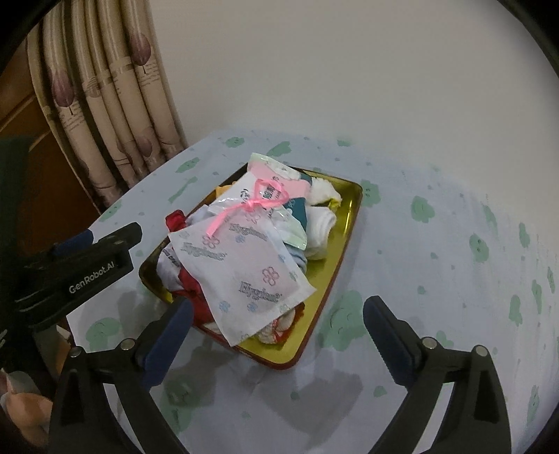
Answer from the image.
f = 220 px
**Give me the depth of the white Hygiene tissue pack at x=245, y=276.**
14.4 centimeters

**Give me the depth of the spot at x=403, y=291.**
19.3 centimeters

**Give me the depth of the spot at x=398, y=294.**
19.1 centimeters

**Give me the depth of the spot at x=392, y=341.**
6.8 centimeters

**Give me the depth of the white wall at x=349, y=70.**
28.0 centimeters

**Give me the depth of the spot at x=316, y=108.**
37.1 centimeters

